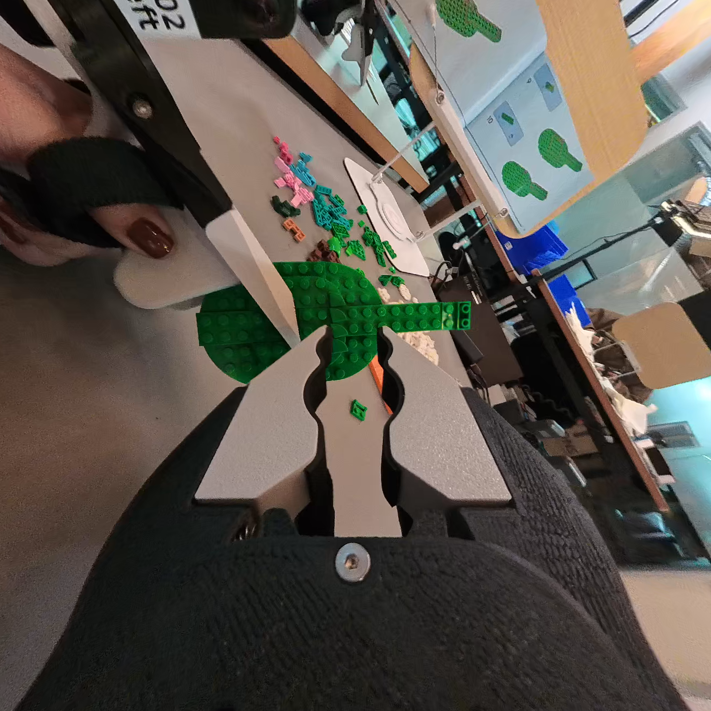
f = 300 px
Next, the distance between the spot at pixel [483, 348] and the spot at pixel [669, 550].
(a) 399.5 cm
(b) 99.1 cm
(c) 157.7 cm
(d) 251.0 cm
(a) 399.5 cm
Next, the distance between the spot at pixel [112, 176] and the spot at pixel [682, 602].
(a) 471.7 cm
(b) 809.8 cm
(a) 471.7 cm
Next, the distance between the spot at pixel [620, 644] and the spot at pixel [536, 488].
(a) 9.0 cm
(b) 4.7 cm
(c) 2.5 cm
(c) 2.5 cm
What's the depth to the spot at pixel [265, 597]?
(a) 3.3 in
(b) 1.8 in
(b) 1.8 in
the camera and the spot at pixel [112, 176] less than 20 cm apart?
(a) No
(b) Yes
(b) Yes
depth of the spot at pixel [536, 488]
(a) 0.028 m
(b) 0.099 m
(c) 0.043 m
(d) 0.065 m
(d) 0.065 m
